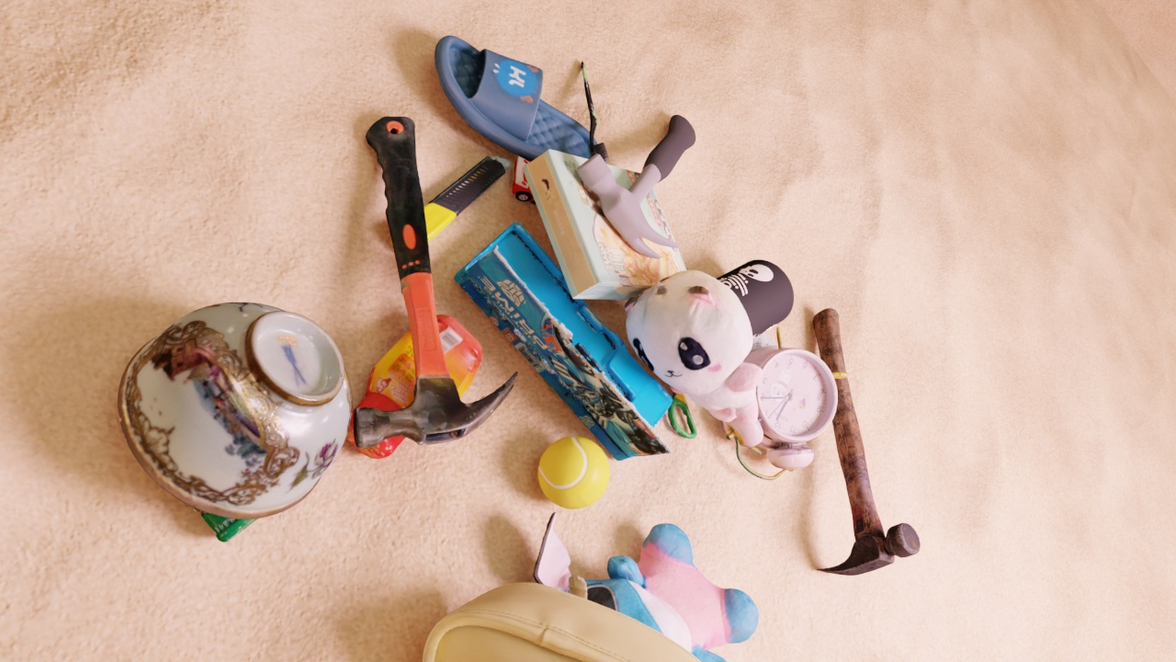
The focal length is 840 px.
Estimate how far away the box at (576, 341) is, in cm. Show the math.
Edge pixels: (483, 248), (666, 452)
Physical size ≈ 25.7 cm
Apparent size = √((666 - 483)² + (452 - 248)²) = 274 px
Distance from the camera = focal length · physical size / apparent size = 840 · 25.7 / 274 = 78.8 cm
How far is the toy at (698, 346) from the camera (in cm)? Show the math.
Edge pixels: (694, 270), (694, 405)
Physical size ≈ 13.4 cm
Apparent size = 405 - 270 = 135 px
Distance from the camera = focal length · physical size / apparent size = 840 · 13.4 / 135 = 83.4 cm
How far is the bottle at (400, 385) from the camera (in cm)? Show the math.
Edge pixels: (358, 451), (481, 346)
Physical size ≈ 13.5 cm
Apparent size = √((481 - 358)² + (451 - 346)²) = 162 px
Distance from the camera = focal length · physical size / apparent size = 840 · 13.5 / 162 = 70.0 cm
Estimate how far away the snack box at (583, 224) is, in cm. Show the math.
Edge pixels: (560, 151), (618, 300)
Physical size ≈ 16.4 cm
Apparent size = √((618 - 560)² + (300 - 151)²) = 160 px
Distance from the camera = focal length · physical size / apparent size = 840 · 16.4 / 160 = 86.1 cm
